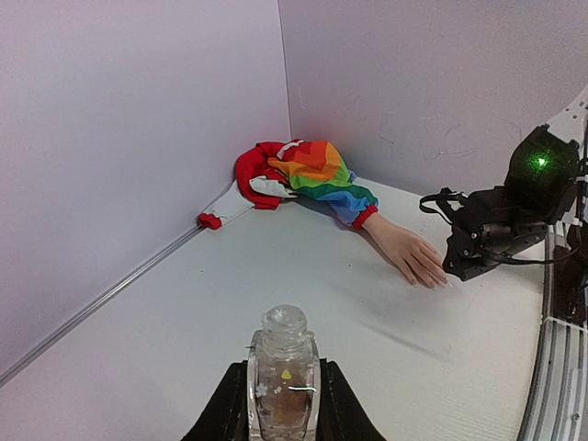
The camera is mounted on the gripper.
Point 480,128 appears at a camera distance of 0.581 m.
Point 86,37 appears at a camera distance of 0.392 m.
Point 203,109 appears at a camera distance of 0.651 m.
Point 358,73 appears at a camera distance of 0.699 m.
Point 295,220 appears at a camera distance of 0.691 m.
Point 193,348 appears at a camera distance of 0.445 m.
